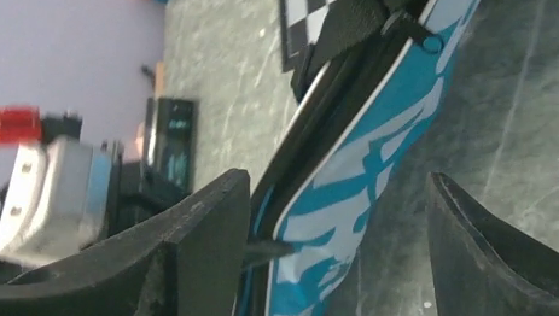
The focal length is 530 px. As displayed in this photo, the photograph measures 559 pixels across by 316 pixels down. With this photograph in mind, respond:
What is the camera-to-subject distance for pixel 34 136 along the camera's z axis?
0.803 feet

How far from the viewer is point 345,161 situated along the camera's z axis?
298 mm

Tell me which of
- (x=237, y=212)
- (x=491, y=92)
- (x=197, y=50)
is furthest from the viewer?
(x=197, y=50)

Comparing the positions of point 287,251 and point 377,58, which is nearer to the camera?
point 377,58

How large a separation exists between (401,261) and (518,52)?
0.686 ft

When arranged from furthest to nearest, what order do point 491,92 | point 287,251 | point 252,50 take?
1. point 252,50
2. point 491,92
3. point 287,251

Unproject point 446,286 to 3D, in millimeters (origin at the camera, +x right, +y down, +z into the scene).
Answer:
(35, 27, 110)

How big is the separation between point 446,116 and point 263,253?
0.194m

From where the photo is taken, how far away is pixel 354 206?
36.0cm

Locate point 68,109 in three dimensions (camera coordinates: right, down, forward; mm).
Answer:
(-341, -83, 909)

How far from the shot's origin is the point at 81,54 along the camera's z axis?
92.5cm

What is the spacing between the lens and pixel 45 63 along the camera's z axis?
2.931 feet

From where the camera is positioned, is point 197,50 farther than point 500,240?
Yes

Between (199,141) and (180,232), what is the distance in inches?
28.54

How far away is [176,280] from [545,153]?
33.2 centimetres

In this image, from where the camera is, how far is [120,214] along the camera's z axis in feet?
0.943

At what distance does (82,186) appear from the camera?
0.238m

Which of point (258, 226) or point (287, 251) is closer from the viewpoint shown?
point (258, 226)

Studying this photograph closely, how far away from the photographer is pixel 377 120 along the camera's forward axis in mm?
278

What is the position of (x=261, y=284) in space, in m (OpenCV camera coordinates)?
(-0.011, 0.087, 0.380)

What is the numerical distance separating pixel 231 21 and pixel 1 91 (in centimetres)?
37.9

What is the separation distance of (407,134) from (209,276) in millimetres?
234

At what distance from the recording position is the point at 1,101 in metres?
0.858
